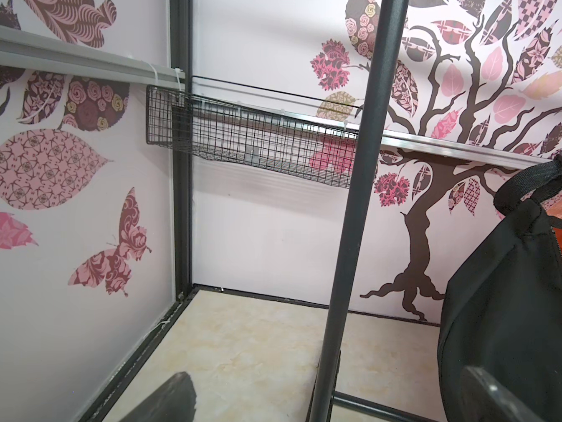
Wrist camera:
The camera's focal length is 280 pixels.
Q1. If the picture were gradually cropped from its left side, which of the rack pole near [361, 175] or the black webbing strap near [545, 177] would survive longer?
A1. the black webbing strap

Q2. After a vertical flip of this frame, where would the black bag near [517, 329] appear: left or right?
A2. right

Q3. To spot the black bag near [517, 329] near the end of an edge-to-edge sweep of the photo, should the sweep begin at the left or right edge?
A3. left

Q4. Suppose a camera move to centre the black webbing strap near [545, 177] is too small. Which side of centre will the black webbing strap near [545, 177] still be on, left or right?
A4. right

